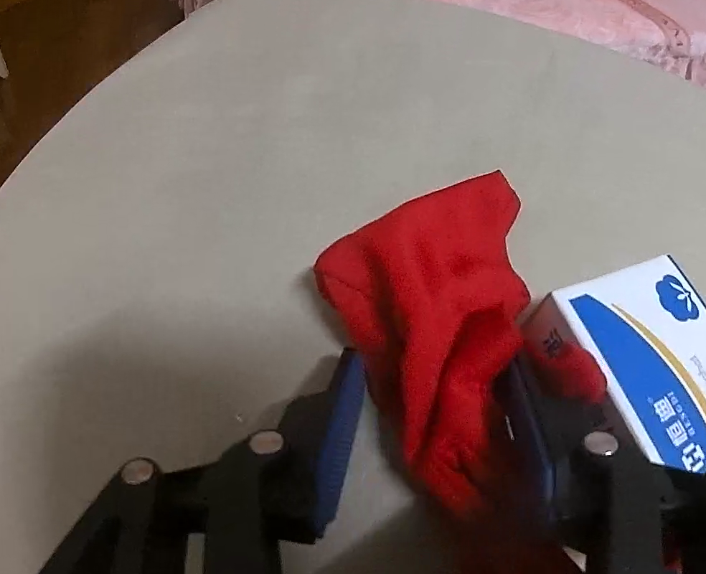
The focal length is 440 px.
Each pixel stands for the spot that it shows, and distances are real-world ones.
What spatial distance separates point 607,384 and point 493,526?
4.6 centimetres

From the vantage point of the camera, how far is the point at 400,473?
0.115 m

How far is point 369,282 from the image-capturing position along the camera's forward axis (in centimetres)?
12.9

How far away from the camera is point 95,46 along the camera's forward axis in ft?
4.757

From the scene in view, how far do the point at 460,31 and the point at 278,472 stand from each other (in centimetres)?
31.4

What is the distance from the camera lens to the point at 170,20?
1573 mm

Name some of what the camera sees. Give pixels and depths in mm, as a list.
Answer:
- beige table (259, 158): 187 mm
- red cloth (431, 308): 116 mm

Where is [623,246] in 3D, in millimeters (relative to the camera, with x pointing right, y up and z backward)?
(116, 16, -165)

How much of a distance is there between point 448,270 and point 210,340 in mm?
78

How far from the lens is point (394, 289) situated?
123 millimetres

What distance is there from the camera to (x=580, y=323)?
0.105 meters

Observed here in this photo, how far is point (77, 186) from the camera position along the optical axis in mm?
177

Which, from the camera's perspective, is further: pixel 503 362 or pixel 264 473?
pixel 503 362

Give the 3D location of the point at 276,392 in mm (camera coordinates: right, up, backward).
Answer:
(-23, -31, -128)

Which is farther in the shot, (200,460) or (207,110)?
(207,110)

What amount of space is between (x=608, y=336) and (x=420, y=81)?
187 mm

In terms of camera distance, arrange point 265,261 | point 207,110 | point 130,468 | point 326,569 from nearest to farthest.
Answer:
1. point 130,468
2. point 326,569
3. point 265,261
4. point 207,110

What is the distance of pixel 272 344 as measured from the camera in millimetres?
137
